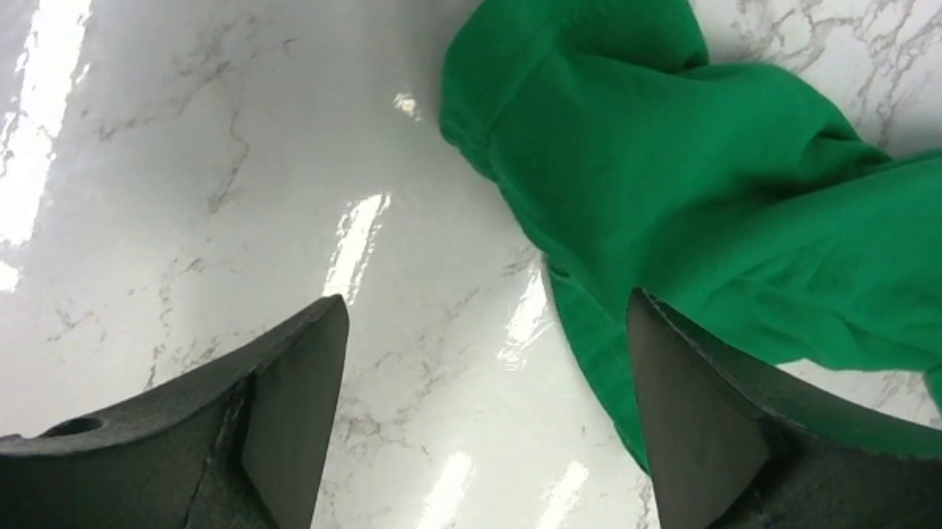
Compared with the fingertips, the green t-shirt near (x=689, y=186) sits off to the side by 62 millimeters right.
